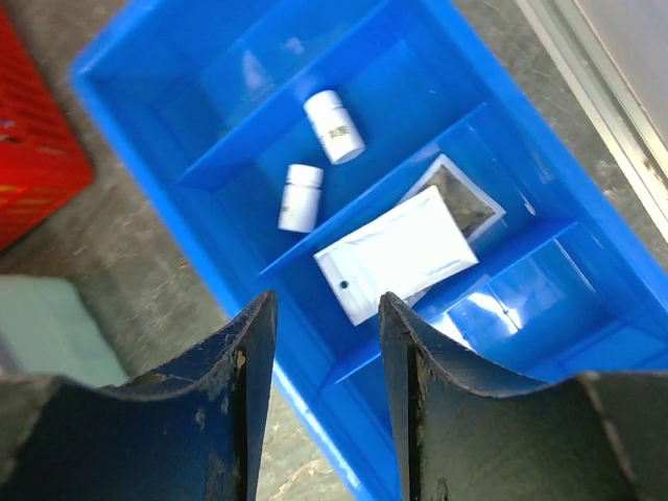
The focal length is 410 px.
**Now determine: pixel 510,234 or pixel 593,473, which is farther from the camera? Tell me briefly.**
Pixel 510,234 is farther.

**What distance separates pixel 474,74 from pixel 29,114? Tell me briefly.**
That's roughly 31 cm.

**Tell me how far it is between pixel 376,29 and pixel 622,194. Tell me briefly.**
About 19 cm apart.

**i need the depth for pixel 376,29
Tell me briefly.**
It's 25 cm away.

